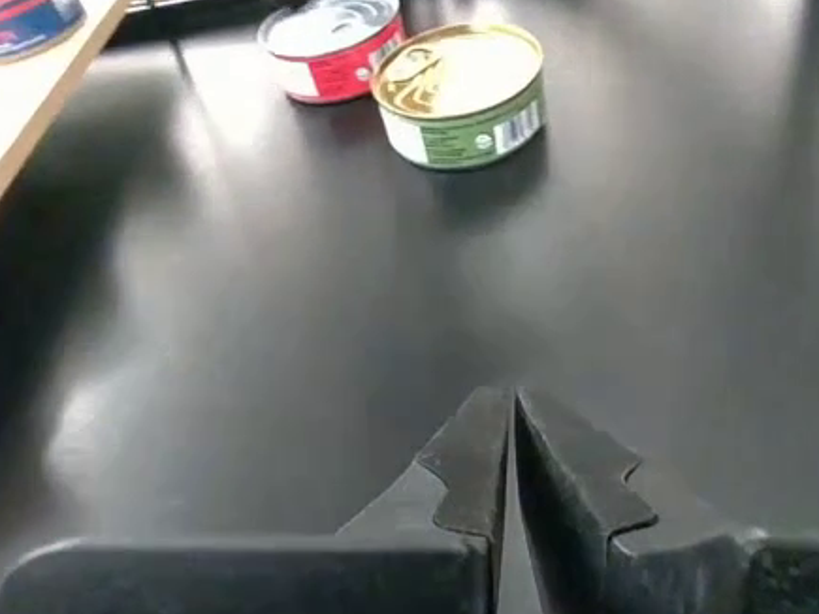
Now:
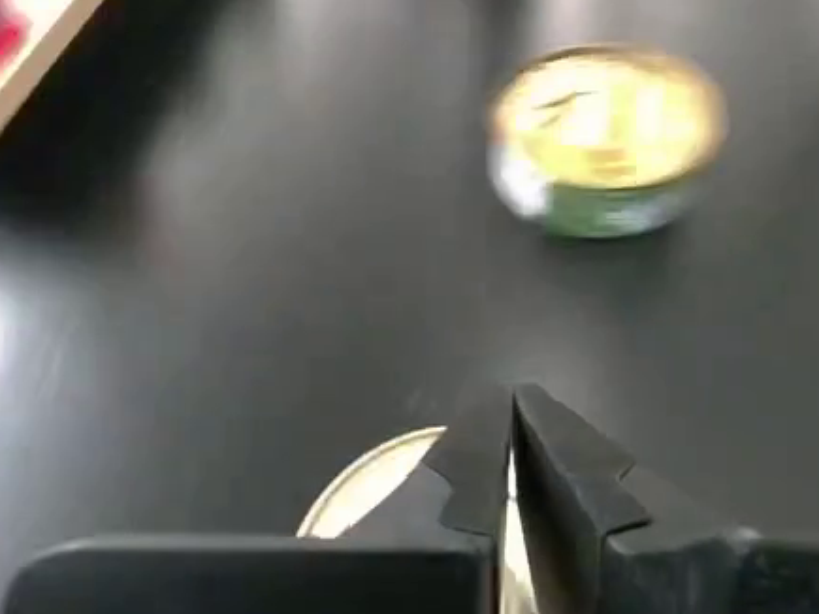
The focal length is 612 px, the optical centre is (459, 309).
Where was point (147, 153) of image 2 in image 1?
[23, 437]
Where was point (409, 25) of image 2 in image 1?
[313, 211]
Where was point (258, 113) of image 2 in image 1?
[152, 357]
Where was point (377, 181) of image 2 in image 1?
[298, 422]
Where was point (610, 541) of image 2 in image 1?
on the gripper
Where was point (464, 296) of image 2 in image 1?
hidden
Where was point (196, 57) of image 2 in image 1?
[79, 298]
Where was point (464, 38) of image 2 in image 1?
[375, 215]
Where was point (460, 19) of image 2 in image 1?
[368, 193]
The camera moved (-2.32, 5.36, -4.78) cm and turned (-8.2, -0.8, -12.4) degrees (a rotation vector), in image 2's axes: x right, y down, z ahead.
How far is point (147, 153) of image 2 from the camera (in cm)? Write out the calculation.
In image 1: (23, 437)
Lens distortion: small
With the camera's turn undone = (23, 437) rotated by (8.2, 0.8, 12.4) degrees = (32, 254)
Shift in x = 32 - 147 = -115 px
Pixels from centre = 32 - 459 = -427 px
Depth = (focal length * move right - pixels from centre * move ahead) / shift = (612 * (-2.32) - (-427) * (-4.78)) / (-115) = (-1419.84 - 2041.06) / (-115) = -3460.9 / (-115) = 30.1 cm
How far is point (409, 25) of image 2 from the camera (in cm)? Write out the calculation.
In image 1: (313, 211)
Lens distortion: small
With the camera's turn undone = (313, 211) rotated by (8.2, 0.8, 12.4) degrees = (352, 90)
Shift in y = 90 - 25 = 65 px
Pixels from centre = 90 - 309 = -219 px
Depth = (focal length * move down - pixels from centre * move ahead) / shift = (612 * 5.36 - (-219) * (-4.78)) / 65 = (3280.32 - 1046.82) / 65 = 2233.5 / 65 = 34.4 cm
